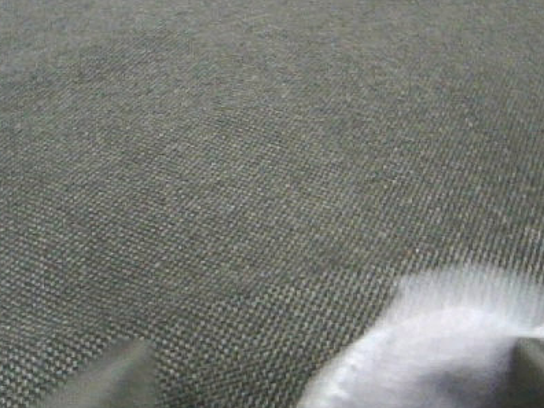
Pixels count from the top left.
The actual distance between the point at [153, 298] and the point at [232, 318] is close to 2.1 cm.
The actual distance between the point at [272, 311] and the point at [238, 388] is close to 2.0 cm.
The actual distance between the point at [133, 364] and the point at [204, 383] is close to 6.1 cm.
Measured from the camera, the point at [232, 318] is 17.2 cm away.
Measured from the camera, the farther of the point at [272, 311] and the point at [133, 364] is the point at [272, 311].
